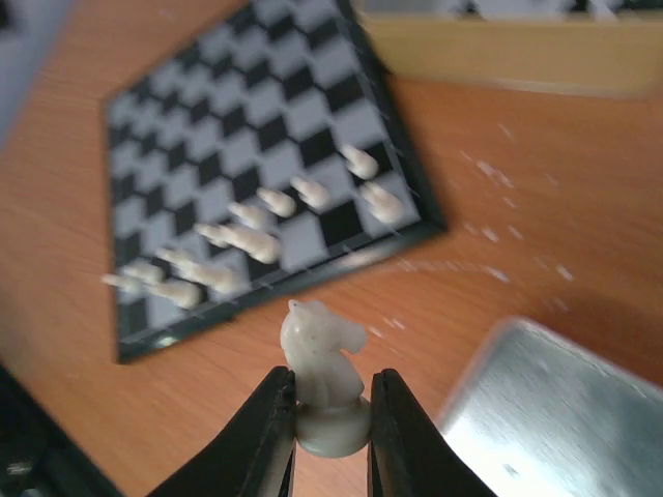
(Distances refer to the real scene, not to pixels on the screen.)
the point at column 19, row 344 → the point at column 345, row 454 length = 47.1 centimetres.
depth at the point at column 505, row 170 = 24.7 centimetres.
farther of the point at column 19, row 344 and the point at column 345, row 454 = The point at column 19, row 344.
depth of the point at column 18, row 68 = 57.3 centimetres.
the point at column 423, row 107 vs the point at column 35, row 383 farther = The point at column 35, row 383.
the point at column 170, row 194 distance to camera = 34.7 centimetres.
